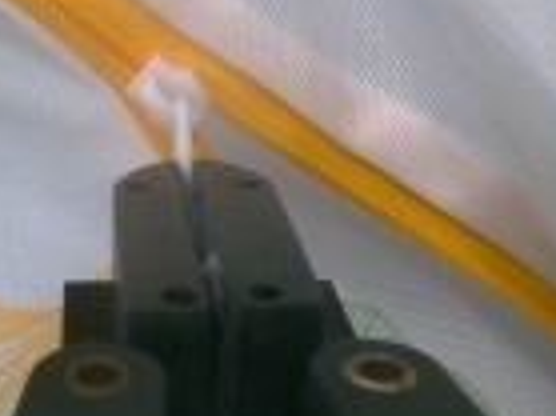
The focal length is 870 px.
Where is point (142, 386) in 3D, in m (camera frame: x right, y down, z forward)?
(-0.011, 0.014, 0.068)

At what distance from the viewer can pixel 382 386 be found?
0.230 ft

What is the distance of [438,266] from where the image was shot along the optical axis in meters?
0.115

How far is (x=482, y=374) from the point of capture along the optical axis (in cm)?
11.3

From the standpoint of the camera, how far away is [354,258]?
119 millimetres

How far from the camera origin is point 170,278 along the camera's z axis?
0.263 feet

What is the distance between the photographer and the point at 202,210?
0.094 metres

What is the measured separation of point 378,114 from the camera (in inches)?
4.39

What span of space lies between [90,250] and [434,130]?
0.162 feet

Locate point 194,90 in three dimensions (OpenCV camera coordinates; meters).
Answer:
(-0.011, -0.015, 0.110)

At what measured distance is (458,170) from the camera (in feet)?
0.353

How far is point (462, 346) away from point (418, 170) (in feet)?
0.074

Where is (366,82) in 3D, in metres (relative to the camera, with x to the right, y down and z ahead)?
(0.010, -0.016, 0.113)

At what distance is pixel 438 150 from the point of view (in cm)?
10.9
